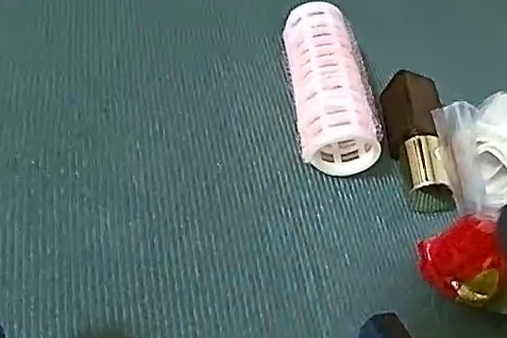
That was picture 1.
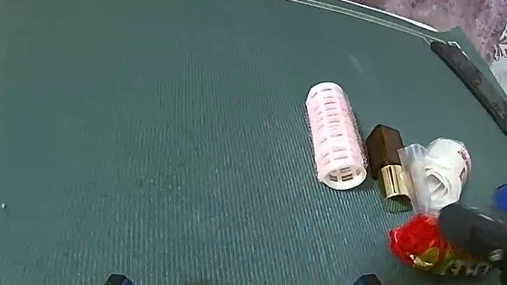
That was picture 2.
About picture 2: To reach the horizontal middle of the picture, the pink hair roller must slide left.
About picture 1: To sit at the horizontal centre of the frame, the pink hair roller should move left.
